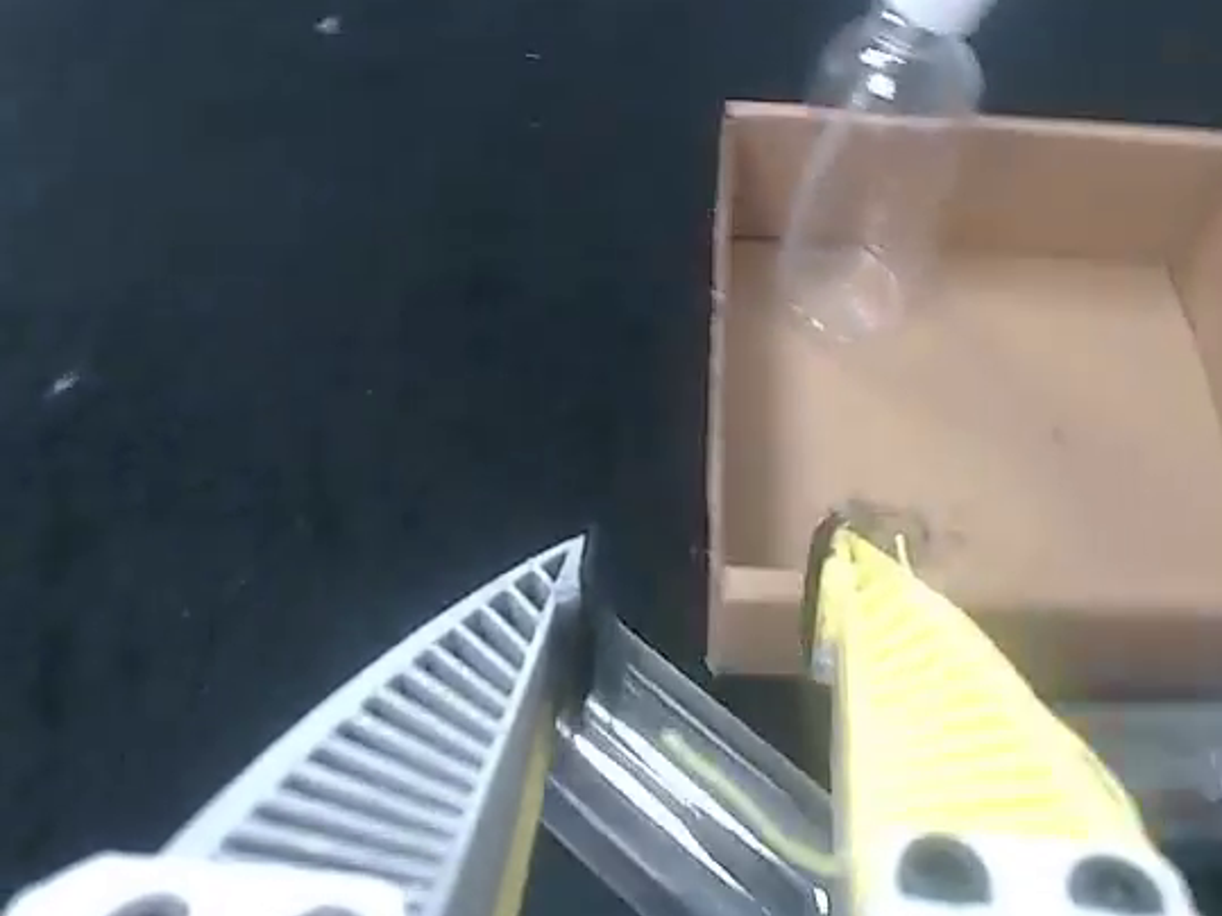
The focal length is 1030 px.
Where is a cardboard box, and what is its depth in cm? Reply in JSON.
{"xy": [1116, 436], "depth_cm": 30.3}
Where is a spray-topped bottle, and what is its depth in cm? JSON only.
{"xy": [858, 243], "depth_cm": 31.9}
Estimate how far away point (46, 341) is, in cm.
31.1
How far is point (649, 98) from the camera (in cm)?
38.1
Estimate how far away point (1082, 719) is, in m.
0.247
